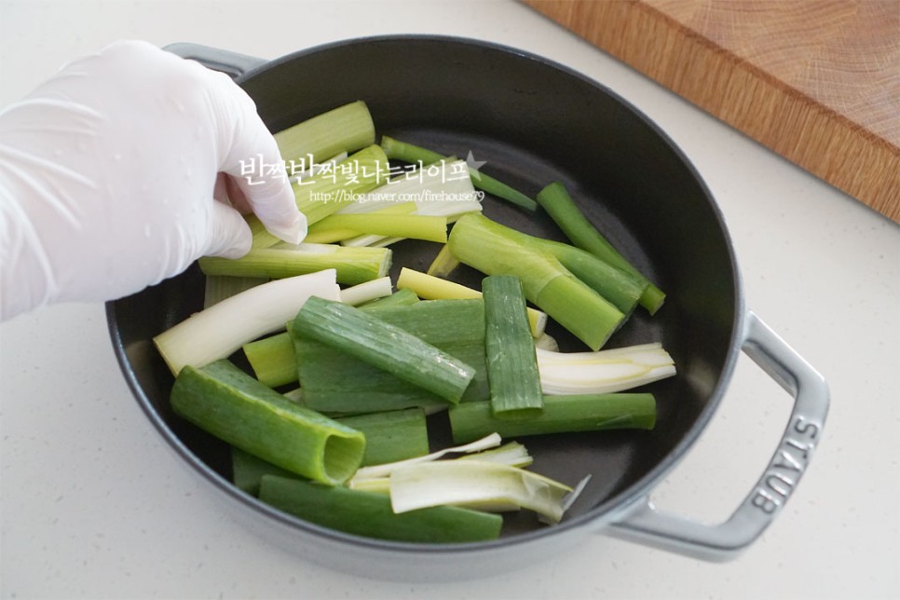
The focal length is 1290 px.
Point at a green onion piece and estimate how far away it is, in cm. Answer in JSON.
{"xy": [376, 514], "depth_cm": 50.0}
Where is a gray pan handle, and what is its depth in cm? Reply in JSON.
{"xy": [770, 480], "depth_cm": 48.0}
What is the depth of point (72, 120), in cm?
48.4
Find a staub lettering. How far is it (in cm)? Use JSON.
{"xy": [785, 466], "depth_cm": 48.2}
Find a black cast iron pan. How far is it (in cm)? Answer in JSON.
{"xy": [611, 193], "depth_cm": 65.3}
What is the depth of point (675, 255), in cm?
61.8
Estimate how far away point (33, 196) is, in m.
0.47
